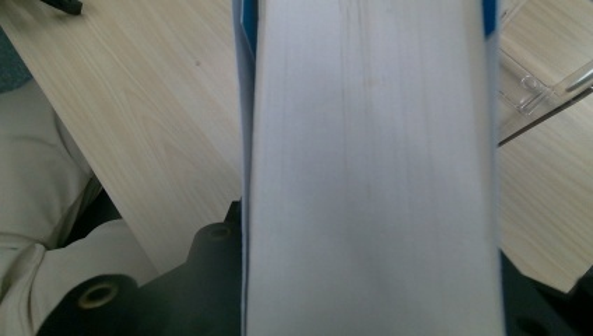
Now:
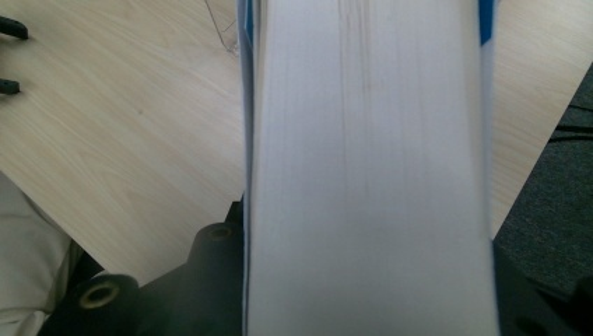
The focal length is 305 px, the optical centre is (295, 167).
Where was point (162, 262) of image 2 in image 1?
[185, 226]
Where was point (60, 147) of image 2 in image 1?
[106, 80]
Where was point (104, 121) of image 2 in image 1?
[157, 63]
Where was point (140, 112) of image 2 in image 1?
[197, 63]
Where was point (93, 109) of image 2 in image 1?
[148, 49]
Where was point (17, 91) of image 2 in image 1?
[78, 13]
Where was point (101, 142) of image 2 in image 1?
[149, 84]
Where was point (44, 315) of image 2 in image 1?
[43, 250]
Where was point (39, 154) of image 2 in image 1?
[83, 82]
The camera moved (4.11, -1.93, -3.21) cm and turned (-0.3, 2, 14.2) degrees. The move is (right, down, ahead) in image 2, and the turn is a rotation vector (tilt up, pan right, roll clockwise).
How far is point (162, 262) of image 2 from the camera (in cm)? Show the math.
Same point in image 1: (185, 226)
Lens distortion: small
Corrected for the turn = (185, 226) rotated by (0.3, -2, -14.2) degrees = (191, 252)
Shift in x = 191 − 162 = 29 px
Pixels from centre = 191 − 295 = -104 px
Depth = (focal length × move right − pixels from centre × move ahead) ÷ shift = (305 × 4.11 − (-104) × (-3.21)) ÷ 29 = (1253.55 − 333.84) ÷ 29 = 919.71 ÷ 29 = 31.7 cm
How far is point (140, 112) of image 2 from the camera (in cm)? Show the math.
Same point in image 1: (197, 63)
Lens distortion: small
Corrected for the turn = (197, 63) rotated by (0.3, -2, -14.2) degrees = (162, 89)
Shift in y = 89 − 112 = -23 px
Pixels from centre = 89 − 167 = -78 px
Depth = (focal length × move down − pixels from centre × move ahead) ÷ shift = (305 × (-1.93) − (-78) × (-3.21)) ÷ (-23) = (-588.65 − 250.38) ÷ (-23) = -839.03 ÷ (-23) = 36.5 cm
